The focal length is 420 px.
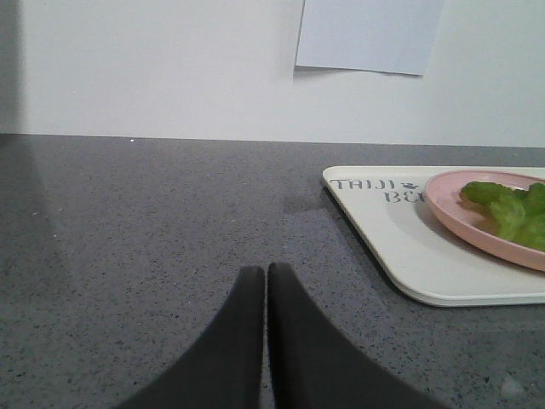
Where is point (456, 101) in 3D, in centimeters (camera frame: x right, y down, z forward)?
(31.6, -13.4, 69.0)

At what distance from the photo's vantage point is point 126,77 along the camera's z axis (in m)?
0.63

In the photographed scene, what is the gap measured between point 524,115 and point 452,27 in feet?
0.67

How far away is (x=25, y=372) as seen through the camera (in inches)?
9.05

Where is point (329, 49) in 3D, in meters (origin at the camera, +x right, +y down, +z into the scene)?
(0.100, -0.201, 0.633)

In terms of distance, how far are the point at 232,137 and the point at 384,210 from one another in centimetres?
30.7

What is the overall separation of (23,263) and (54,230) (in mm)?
54

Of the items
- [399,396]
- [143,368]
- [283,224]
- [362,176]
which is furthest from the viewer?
[362,176]

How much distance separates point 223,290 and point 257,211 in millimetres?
139

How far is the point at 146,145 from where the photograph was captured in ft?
2.04

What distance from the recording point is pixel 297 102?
0.67 meters

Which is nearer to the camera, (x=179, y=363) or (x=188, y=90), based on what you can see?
(x=179, y=363)

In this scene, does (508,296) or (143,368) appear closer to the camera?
(143,368)

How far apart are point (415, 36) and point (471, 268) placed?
16.24 inches

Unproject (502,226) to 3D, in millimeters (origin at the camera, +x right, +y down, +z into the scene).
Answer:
(214, 37, 378)

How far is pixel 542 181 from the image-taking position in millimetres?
485

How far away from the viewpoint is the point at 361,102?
0.68 m

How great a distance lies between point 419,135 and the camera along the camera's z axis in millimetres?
707

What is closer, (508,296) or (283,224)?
(508,296)

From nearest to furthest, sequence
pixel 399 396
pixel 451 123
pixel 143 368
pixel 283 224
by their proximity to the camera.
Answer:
pixel 399 396
pixel 143 368
pixel 283 224
pixel 451 123

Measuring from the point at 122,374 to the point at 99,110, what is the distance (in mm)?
492

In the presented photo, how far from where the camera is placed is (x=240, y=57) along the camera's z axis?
0.63 m

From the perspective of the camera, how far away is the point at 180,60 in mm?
624
